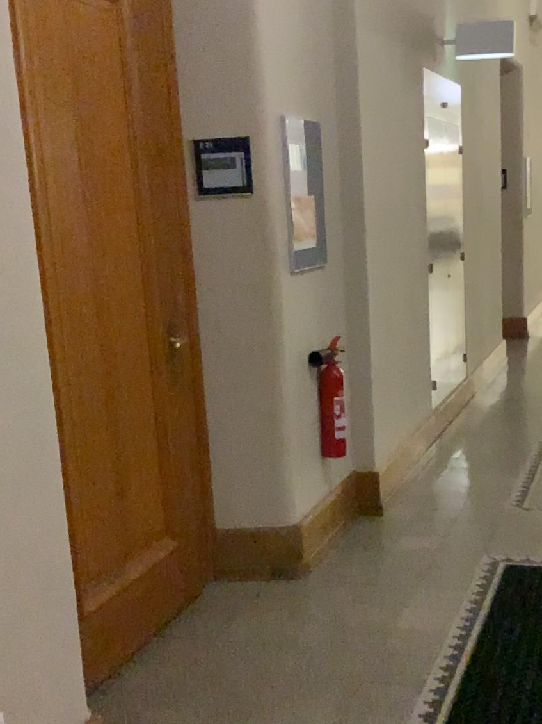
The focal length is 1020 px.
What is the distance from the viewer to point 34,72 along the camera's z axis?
2.95 m

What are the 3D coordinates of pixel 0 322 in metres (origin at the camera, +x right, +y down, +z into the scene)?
(-0.59, -0.08, 2.29)

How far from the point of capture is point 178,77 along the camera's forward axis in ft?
12.3

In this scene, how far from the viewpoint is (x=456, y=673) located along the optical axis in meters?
3.12

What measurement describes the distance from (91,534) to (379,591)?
1.22m

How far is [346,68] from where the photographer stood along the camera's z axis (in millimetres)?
4636

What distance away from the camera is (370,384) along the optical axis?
4924 millimetres

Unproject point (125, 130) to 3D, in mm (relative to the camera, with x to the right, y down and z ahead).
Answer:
(-488, -780, 3529)

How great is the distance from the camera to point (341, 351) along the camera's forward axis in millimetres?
4708

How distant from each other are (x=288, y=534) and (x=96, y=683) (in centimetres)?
115

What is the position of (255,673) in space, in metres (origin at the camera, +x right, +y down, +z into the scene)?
(-0.05, 1.01, 3.26)

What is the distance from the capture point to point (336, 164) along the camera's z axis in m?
4.58

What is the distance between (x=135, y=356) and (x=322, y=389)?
4.13 feet

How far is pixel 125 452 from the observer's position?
3484 mm

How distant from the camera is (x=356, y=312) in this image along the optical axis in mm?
4768
